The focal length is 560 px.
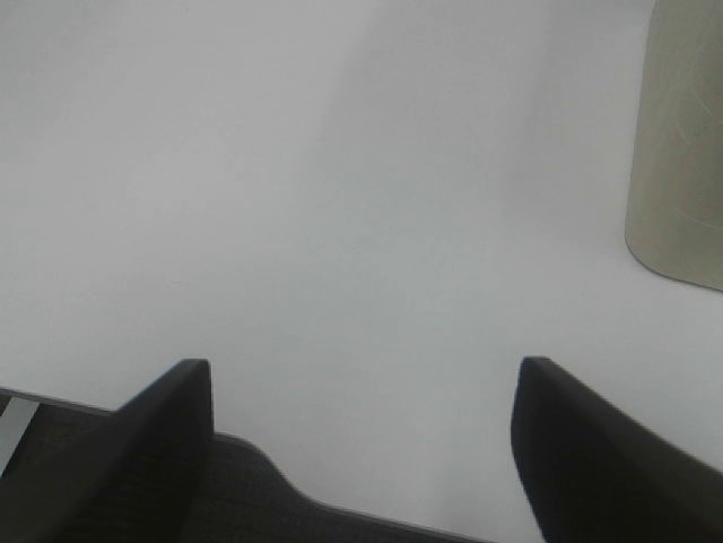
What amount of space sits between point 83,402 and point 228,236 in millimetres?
135

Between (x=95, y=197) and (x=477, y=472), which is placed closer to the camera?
(x=477, y=472)

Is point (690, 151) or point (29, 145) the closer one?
point (690, 151)

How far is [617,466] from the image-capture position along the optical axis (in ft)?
0.277

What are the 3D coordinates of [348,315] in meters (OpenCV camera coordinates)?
(-0.008, 0.040, 0.360)

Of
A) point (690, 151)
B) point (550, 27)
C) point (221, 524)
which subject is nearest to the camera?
point (690, 151)

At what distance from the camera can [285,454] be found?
315 millimetres

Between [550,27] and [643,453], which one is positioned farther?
[550,27]

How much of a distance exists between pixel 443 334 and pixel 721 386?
16.1 cm

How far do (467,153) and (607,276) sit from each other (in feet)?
0.449

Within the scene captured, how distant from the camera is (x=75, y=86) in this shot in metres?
0.483

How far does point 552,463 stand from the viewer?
104 mm

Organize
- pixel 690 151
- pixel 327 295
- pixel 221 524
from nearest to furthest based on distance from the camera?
pixel 690 151, pixel 327 295, pixel 221 524

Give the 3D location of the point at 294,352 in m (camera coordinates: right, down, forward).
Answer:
(-0.041, 0.062, 0.347)

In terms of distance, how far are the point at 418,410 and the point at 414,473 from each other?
0.035 metres

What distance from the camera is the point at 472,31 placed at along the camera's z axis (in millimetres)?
516

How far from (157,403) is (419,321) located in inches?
10.73

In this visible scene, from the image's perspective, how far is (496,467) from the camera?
30.9 centimetres

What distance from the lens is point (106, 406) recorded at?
1.084 feet

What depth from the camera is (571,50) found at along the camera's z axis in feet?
1.637

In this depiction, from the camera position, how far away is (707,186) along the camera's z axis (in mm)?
297

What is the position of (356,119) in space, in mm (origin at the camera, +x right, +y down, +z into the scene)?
(-4, -107, 456)

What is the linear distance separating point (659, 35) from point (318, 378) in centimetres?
37.3
